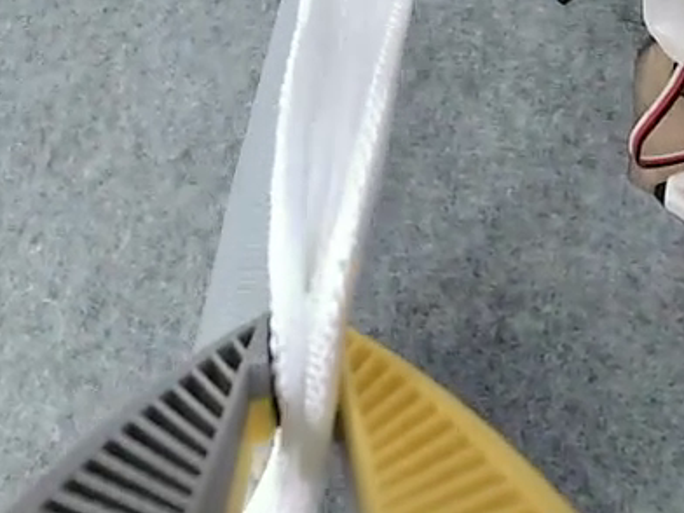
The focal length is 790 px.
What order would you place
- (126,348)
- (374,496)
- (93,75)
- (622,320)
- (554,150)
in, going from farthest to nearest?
(93,75), (126,348), (554,150), (622,320), (374,496)

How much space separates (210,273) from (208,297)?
0.036 feet

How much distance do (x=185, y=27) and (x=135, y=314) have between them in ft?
0.49

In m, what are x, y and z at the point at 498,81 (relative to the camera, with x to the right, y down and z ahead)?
(0.064, -0.071, 0.321)

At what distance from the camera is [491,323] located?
291mm

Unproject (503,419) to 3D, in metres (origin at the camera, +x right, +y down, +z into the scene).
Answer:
(0.056, 0.056, 0.279)

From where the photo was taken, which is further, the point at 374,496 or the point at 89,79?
the point at 89,79

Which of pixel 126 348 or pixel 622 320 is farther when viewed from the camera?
pixel 126 348

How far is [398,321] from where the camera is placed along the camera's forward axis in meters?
0.30

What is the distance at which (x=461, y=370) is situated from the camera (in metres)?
0.29

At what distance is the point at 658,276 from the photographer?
27.5cm

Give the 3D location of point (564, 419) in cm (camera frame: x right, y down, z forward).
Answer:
(7.4, 5.4, 27.2)

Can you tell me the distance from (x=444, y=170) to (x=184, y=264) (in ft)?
0.40

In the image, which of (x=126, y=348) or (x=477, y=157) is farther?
(x=126, y=348)

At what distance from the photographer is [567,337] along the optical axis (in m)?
0.28

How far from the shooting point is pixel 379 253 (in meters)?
0.32

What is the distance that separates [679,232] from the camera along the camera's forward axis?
277 millimetres

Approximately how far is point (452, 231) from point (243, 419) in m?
0.21

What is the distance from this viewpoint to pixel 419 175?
0.32 metres

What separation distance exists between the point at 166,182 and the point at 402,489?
0.958 feet

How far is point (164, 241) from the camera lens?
0.36 metres

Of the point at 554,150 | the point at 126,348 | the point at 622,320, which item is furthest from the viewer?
the point at 126,348

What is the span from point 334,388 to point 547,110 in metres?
0.22
